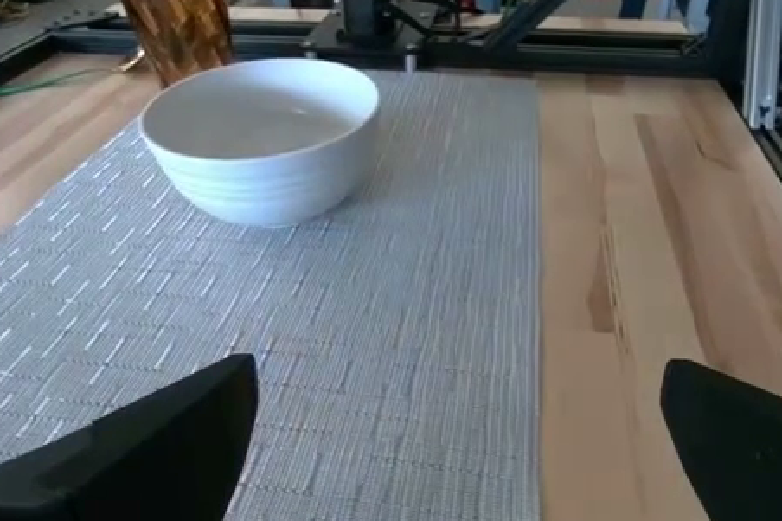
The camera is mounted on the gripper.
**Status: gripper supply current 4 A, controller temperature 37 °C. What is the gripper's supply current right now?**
4 A

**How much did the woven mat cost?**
I can't tell what the mat cost from a photo.

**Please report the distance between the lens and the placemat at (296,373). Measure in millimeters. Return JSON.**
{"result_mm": 298}

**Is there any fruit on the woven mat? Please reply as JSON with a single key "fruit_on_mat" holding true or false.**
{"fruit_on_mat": false}

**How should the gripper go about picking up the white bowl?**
Grip it gently by the rim and keep it level, since it looks like it could chip or break.

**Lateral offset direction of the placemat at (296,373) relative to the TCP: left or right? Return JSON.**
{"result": "left"}

